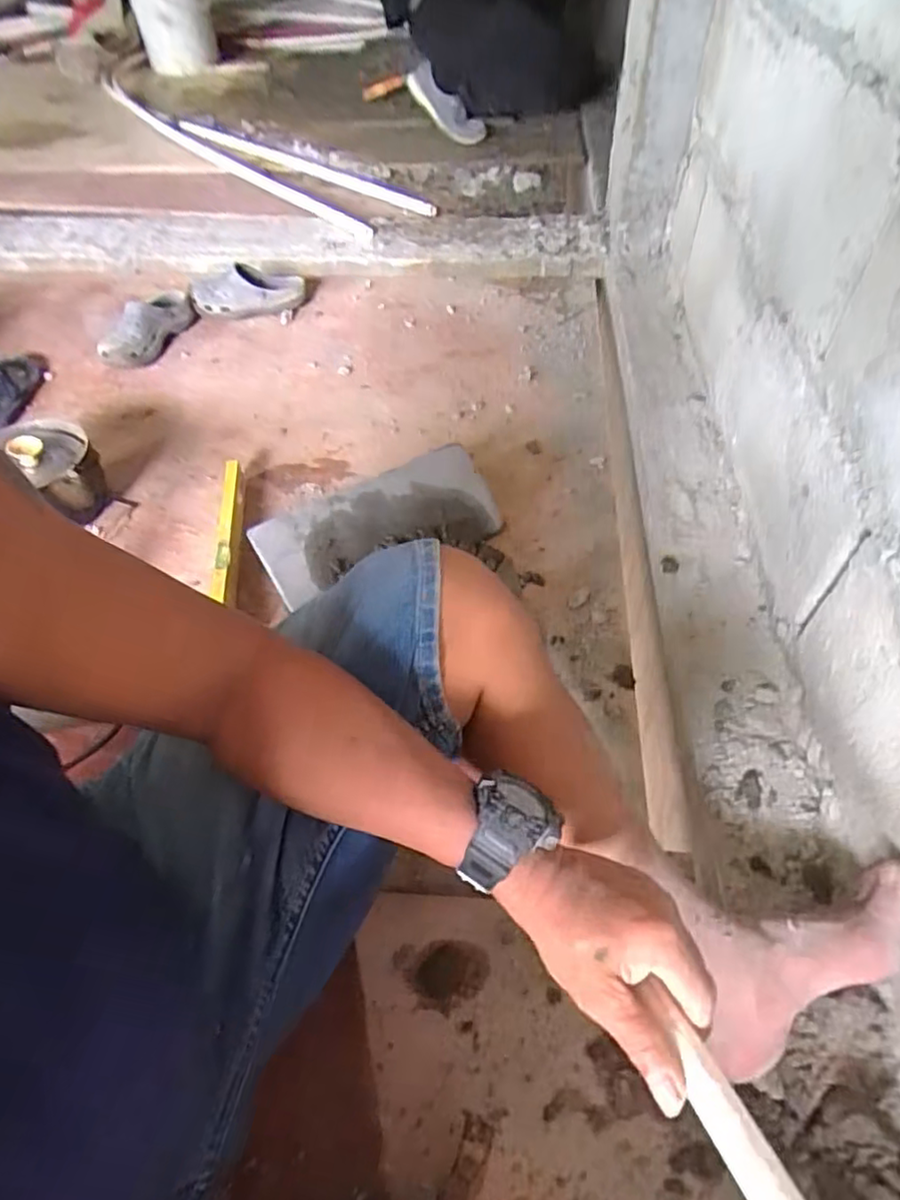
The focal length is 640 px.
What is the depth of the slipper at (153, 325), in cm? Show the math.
Opposite edges: (181, 291), (109, 364)
Actual size across the view ~ 20.7 cm
Apparent size = sqrt((181 - 109)**2 + (364 - 291)**2) = 103 px
Depth = focal length * actual size / apparent size = 640 * 20.7 / 103 = 128.6 cm
